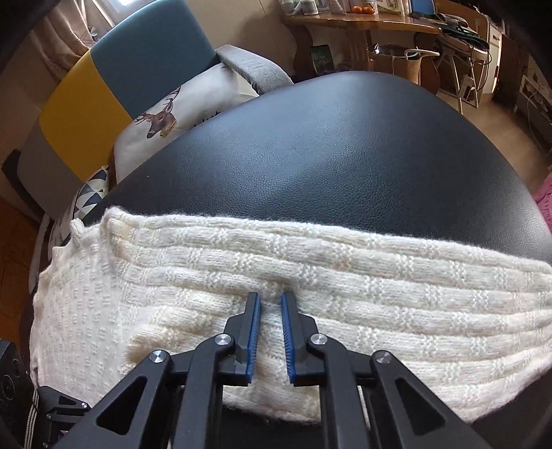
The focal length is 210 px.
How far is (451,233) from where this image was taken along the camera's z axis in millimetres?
104

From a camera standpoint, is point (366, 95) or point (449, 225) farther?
point (366, 95)

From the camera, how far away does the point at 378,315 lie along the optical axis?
0.100 meters

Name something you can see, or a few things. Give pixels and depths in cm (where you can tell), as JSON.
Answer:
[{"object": "white deer pillow", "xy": [179, 110], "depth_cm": 45.5}, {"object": "round black table", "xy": [345, 155], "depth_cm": 15.4}, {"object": "wooden desk", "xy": [362, 24]}]

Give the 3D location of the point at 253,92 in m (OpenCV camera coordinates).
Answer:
(-0.048, -0.381, 0.451)

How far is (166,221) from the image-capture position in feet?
0.542

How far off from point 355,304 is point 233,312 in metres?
0.071

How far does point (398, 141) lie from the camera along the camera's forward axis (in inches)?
5.71

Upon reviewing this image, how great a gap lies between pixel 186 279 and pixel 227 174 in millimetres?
101

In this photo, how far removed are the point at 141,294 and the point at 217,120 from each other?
221mm

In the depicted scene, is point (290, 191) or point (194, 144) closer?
point (290, 191)

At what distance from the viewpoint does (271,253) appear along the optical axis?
128 millimetres

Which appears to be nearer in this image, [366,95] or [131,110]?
[366,95]

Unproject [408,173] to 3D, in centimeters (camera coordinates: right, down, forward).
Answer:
(10.4, -5.1, 13.1)

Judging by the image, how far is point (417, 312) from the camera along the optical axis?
93mm

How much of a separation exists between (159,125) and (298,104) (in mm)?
460

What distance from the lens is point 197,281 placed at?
13.5 centimetres

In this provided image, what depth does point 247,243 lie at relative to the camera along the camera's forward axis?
13.5 centimetres
